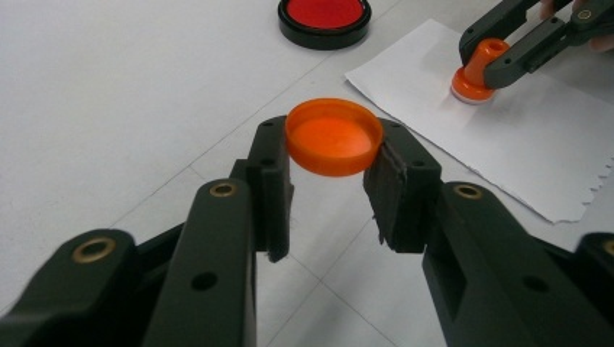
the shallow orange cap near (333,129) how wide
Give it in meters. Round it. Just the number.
0.03
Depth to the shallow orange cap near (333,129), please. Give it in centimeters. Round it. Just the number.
11
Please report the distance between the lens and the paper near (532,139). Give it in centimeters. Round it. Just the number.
18
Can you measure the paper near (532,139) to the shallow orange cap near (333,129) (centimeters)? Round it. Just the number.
14
